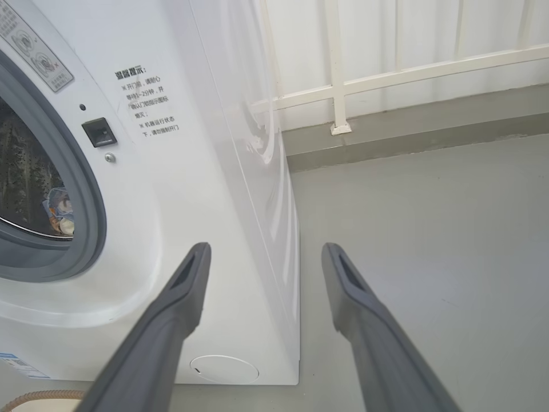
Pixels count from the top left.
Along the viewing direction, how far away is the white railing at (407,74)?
Close to 88.1 cm.

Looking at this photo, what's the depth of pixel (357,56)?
The camera is 89.4 cm from pixel (357,56).

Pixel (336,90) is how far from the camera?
90.8 cm, roughly.

